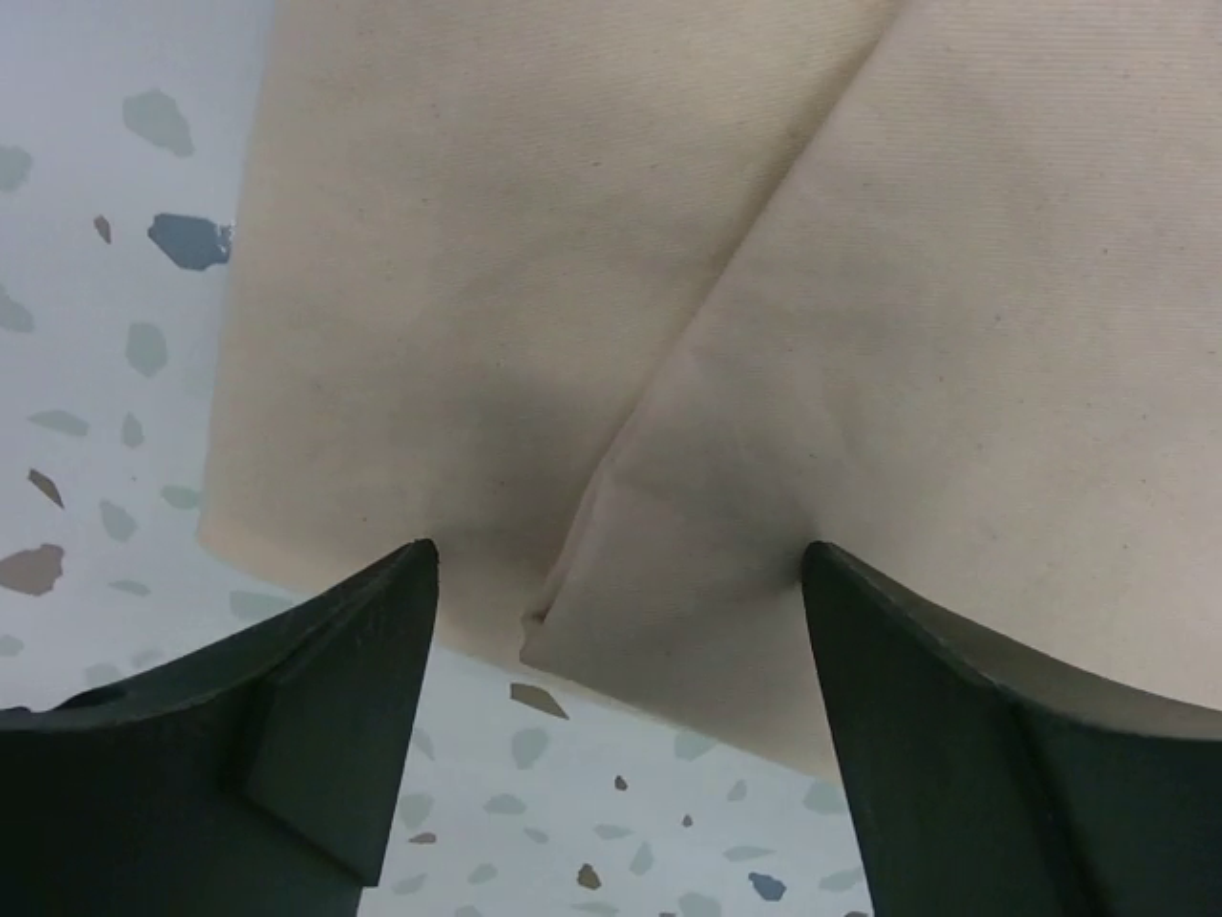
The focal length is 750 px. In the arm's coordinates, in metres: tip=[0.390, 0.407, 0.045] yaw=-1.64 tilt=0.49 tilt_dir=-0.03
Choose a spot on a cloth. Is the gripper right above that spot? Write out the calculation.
Cloth: pixel (944, 367)
Spot straight below the gripper: (620, 549)
Offset right in the image ~ 0.057 m
Offset up in the image ~ 0.040 m
Image right, in the arm's axes = (cos(yaw), sin(yaw)) = (cos(-1.64), sin(-1.64)) = (-0.069, -0.998)
Image up, in the arm's axes = (-sin(yaw), cos(yaw)) = (0.998, -0.069)
Move = offset right * image right + offset up * image up = 0.057 * (-0.069, -0.998) + 0.040 * (0.998, -0.069) = (0.036, -0.060) m
Goal = tip + move = (0.390, 0.407) + (0.036, -0.060) = (0.426, 0.347) m
Distance to move = sqrt(0.036**2 + (-0.060)**2) = 0.070 m
Lined up (within 0.02 m)? 0.070 >= 0.02, so no
